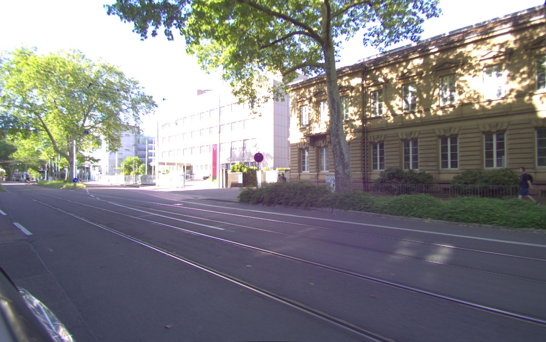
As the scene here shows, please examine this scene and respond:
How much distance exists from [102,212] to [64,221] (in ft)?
6.93

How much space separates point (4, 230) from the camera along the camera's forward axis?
723 cm

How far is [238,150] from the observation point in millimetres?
68608

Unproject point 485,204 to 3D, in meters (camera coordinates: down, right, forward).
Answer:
(1.05, 6.89, 9.02)

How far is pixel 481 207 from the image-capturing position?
8972 mm

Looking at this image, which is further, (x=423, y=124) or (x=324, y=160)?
(x=324, y=160)

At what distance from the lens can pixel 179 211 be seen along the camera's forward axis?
35.7 ft

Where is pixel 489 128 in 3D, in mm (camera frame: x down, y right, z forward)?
(-2545, 14082, 18093)

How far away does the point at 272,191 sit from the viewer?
15.2 m

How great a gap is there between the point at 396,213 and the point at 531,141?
12437mm

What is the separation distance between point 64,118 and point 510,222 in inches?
1879

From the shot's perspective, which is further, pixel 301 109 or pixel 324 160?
pixel 301 109

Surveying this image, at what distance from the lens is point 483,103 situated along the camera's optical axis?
18.0 meters

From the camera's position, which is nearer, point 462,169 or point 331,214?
point 331,214

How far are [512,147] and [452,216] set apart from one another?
39.0 ft

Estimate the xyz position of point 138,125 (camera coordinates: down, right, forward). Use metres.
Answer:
(-7.83, -23.67, 51.38)

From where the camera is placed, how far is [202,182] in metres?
45.4

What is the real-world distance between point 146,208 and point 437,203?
1125 cm

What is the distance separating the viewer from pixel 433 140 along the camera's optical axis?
2001 cm

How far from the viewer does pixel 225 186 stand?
3445cm

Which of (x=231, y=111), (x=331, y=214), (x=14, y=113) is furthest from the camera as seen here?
(x=231, y=111)

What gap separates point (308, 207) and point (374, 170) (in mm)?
12531

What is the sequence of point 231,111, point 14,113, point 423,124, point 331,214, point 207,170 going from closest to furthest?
point 331,214, point 423,124, point 14,113, point 231,111, point 207,170
